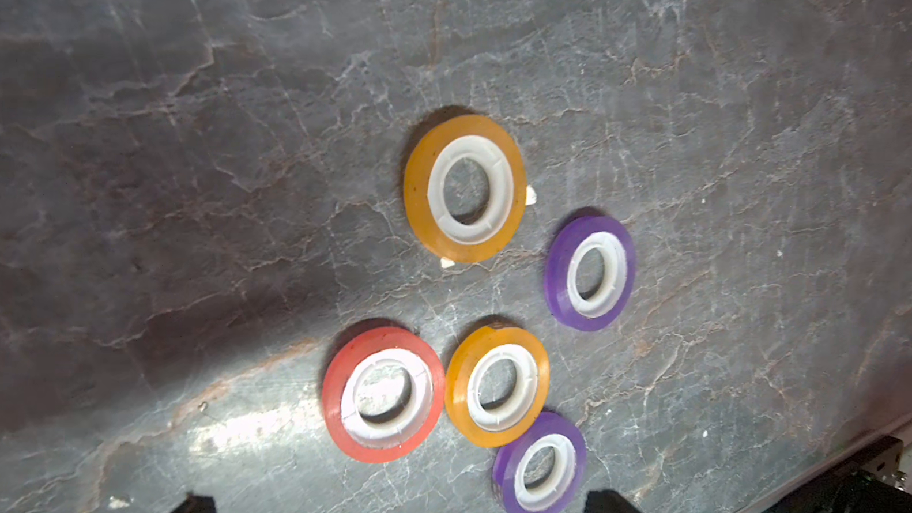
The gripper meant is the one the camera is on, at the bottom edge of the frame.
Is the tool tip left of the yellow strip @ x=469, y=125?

Yes.

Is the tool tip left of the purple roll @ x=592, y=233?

Yes.

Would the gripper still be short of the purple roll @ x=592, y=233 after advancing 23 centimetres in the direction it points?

No.

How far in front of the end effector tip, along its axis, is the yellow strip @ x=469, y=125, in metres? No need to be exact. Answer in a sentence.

In the pointing direction, the distance still to close between the jaws and the yellow strip @ x=469, y=125 is 0.10 metres.

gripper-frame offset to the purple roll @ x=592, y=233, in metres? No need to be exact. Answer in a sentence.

Using the gripper's own axes, the move from the fingertips to the purple roll @ x=592, y=233 is 0.09 metres right, 0.03 metres up and 0.11 metres forward.

